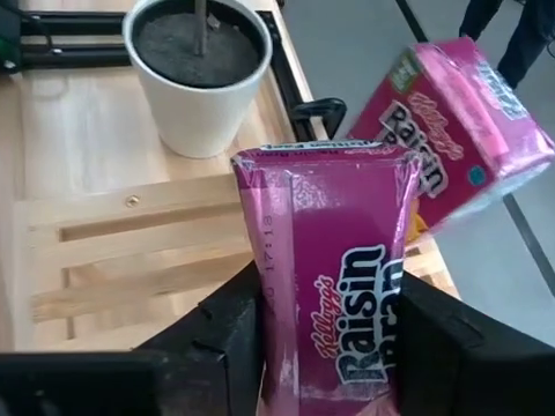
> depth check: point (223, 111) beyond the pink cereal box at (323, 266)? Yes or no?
Yes
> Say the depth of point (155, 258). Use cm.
Roughly 22.0 centimeters
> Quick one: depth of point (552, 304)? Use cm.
Roughly 145.4 centimeters
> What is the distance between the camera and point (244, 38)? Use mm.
Roughly 379 millimeters
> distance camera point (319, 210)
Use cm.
Roughly 7.7 centimeters
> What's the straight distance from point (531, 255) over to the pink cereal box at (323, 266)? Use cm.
Roughly 180.6 centimeters
